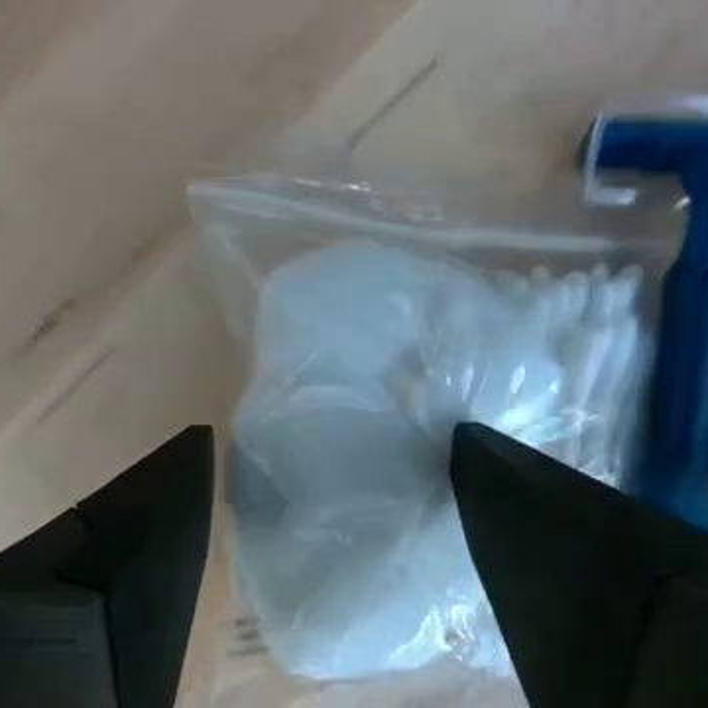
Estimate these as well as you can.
**Question:** Is the gripper currently to the right of the blue razor near (703, 294), so that it must move left? Return a boolean.
**Answer:** false

**Question:** How far is the blue razor near (703, 294) displaced vertically from the end effector's aim, in the end effector frame (inches)?
**Answer:** 0.9 in up

**Question:** Determine the axial distance between the fingertips and the blue razor near (703, 294). Use inches.
**Answer:** 0.9 in

